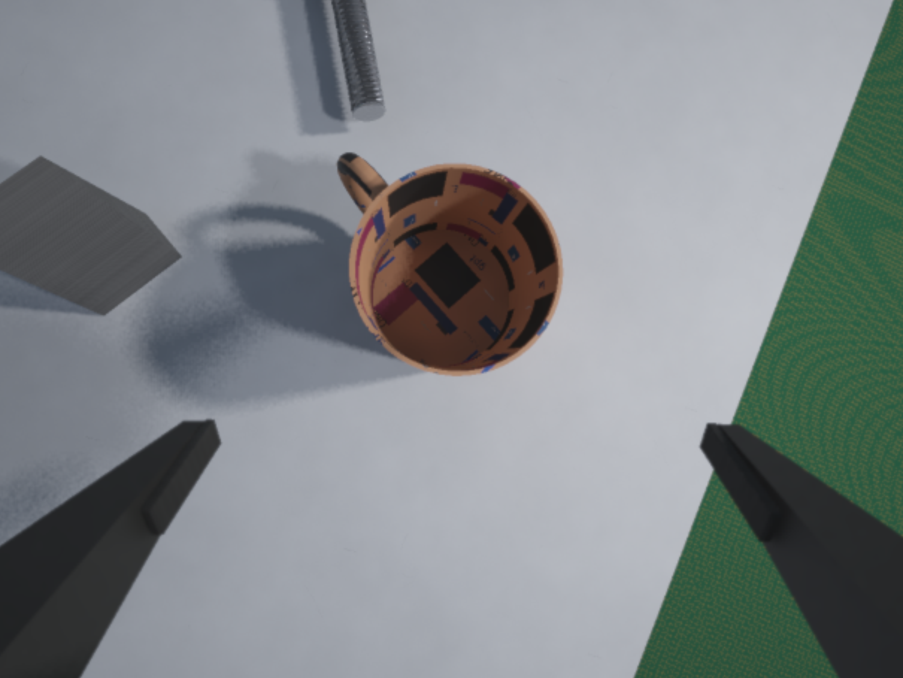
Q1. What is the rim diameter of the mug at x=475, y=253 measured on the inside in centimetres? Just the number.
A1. 8.3

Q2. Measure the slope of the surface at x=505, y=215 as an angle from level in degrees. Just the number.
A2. 90

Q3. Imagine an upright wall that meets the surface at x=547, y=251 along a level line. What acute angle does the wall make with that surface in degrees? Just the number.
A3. 0

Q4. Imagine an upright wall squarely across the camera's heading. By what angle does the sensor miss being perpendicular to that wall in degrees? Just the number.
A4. 6

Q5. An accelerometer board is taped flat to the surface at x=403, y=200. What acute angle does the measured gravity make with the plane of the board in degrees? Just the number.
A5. 0

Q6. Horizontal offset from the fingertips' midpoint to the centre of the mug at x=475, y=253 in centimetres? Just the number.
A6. 5.3

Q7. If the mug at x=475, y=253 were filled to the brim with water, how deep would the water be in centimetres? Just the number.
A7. 9.4

